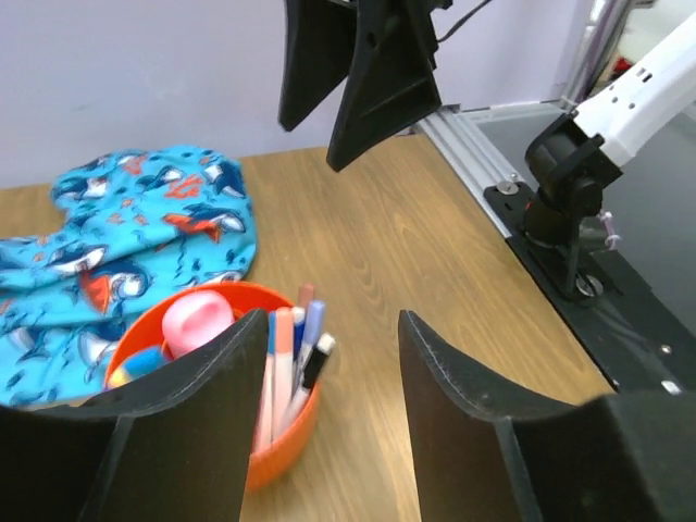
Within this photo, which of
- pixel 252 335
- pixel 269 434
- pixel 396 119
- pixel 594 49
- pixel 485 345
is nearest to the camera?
pixel 252 335

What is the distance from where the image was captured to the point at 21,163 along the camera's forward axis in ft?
1.891

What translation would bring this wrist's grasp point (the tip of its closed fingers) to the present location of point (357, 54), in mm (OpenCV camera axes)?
(10, -138, 89)

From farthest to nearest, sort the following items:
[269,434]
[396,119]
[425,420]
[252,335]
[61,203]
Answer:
1. [61,203]
2. [269,434]
3. [396,119]
4. [252,335]
5. [425,420]

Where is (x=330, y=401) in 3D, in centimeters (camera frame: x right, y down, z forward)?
(-1.9, 12.3, 38.7)

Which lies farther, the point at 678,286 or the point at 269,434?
the point at 678,286

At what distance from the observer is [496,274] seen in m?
0.500

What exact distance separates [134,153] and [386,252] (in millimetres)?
344

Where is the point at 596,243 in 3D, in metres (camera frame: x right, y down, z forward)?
(0.306, -0.029, 0.527)

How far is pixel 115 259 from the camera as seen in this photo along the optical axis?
16.82 inches

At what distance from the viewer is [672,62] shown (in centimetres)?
37.2

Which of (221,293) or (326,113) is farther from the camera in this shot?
(326,113)

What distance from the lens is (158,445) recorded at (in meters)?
0.066

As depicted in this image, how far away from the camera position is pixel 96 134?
0.582 metres

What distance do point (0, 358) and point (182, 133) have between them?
1.222 feet

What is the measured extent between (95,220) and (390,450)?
1.256 feet

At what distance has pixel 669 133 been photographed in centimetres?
71.9

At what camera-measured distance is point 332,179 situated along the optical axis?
1.958 ft

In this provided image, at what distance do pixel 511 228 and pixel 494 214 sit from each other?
0.034 metres

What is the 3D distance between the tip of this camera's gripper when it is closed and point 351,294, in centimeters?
32.0

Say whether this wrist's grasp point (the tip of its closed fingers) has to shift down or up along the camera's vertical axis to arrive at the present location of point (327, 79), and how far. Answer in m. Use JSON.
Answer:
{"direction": "up", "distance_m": 0.158}

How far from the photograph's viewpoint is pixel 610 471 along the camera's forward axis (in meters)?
0.033

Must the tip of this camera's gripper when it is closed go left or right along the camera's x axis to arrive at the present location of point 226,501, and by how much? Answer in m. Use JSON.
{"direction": "left", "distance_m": 0.023}

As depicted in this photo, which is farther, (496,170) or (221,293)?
(496,170)

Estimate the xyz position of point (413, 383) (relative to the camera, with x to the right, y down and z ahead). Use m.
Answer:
(0.017, 0.031, 0.113)

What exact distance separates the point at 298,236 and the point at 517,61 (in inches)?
19.83

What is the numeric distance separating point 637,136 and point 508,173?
224 mm
